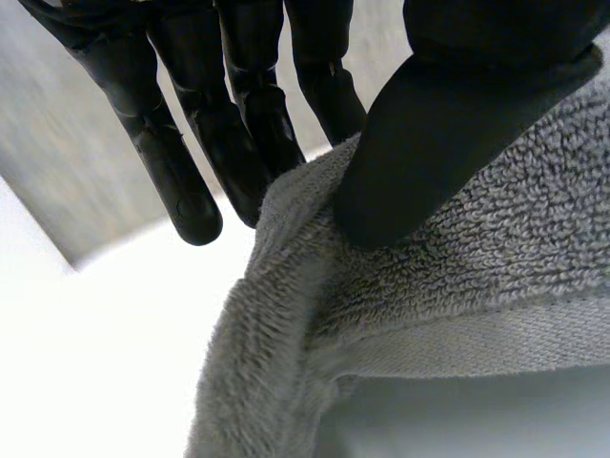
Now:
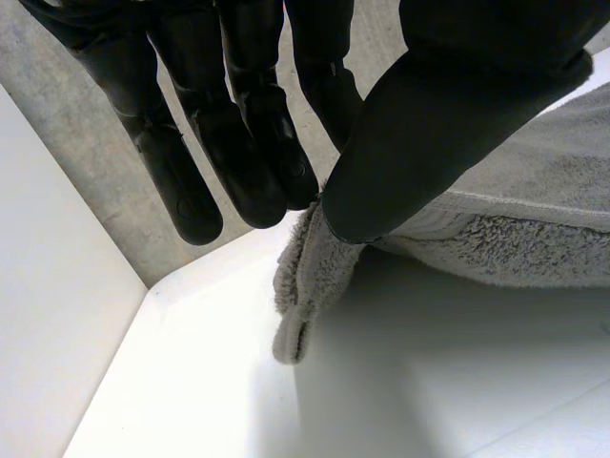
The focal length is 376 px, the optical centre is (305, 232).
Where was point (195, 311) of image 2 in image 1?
[127, 290]
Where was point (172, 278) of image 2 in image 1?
[100, 257]
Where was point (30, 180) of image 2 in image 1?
out of view
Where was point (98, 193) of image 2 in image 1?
[17, 168]
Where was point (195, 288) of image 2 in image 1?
[126, 268]
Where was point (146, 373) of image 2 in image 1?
[78, 349]
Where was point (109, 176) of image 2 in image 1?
[29, 151]
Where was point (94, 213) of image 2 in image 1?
[12, 189]
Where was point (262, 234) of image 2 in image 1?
hidden
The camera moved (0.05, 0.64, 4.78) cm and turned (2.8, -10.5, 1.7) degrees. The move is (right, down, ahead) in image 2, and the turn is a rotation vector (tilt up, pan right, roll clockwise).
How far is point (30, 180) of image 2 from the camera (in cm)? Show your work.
Match in image 1: out of view, so can't triangulate
Depth ~ 50.7 cm
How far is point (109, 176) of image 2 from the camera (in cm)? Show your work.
Match in image 1: (29, 151)
Lens distortion: small
Without the rotation = (29, 151) rotated by (-2.8, 10.5, -1.7) degrees = (123, 184)
Parallax in x = 123 - 109 = 14 px
Pixels from centre = 123 - 305 = -182 px
Depth = (focal length * move right - pixels from centre * move ahead) / parallax = (376 * 0.05 - (-182) * 4.78) / 14 = (18.8 - (-869.96)) / 14 = 888.76 / 14 = 63.5 cm
